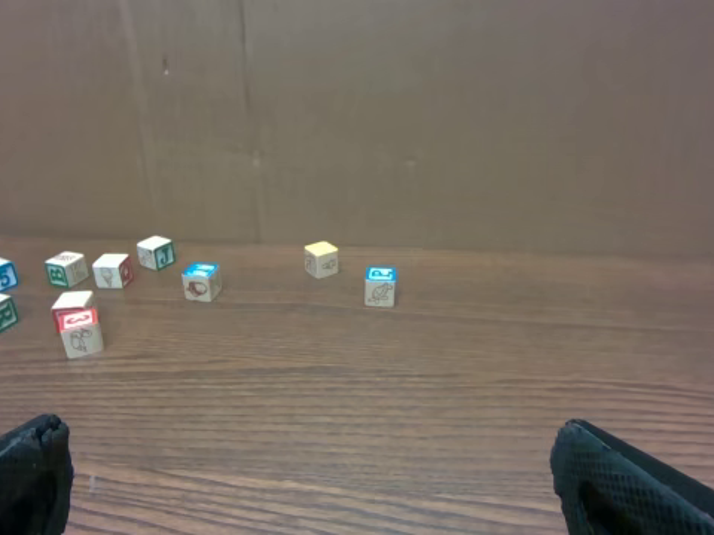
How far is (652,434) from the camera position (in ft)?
1.134

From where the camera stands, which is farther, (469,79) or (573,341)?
(469,79)

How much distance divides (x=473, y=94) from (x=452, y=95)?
23 mm

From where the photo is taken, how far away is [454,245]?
0.634 m

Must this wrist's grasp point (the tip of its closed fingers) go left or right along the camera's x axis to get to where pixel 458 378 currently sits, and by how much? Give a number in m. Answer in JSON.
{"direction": "right", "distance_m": 0.089}

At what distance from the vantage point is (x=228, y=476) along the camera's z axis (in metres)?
0.306

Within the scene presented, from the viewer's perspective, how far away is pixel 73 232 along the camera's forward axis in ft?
2.192

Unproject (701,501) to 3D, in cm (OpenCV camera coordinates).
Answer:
(4.5, 3.1, 6.6)

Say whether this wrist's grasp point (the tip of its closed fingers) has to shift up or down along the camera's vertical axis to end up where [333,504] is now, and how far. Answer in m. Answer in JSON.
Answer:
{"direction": "down", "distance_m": 0.108}

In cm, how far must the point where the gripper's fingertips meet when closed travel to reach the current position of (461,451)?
26.3

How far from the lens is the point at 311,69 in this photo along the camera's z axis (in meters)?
0.549

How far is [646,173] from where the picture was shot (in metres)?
0.577

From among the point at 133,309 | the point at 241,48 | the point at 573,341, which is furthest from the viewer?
the point at 241,48

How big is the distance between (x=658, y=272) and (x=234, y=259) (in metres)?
0.500

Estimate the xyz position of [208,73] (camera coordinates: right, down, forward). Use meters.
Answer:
(-0.176, -0.230, 0.558)

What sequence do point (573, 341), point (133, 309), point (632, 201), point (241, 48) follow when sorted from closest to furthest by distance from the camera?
point (573, 341) → point (133, 309) → point (241, 48) → point (632, 201)

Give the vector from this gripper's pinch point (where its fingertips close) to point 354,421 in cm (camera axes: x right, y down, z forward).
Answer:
(0.5, 7.8, 25.7)

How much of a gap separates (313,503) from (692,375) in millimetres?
323

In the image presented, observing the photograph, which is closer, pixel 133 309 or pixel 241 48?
pixel 133 309

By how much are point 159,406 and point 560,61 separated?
0.522 meters

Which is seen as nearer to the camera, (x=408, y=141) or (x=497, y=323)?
(x=497, y=323)

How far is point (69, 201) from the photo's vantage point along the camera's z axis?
0.646 metres

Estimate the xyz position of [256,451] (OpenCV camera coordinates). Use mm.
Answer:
(-69, 125, 325)

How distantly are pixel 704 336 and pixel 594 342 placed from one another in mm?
103

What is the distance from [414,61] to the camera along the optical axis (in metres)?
0.539

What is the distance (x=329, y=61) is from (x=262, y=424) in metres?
0.402

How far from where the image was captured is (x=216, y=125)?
585mm
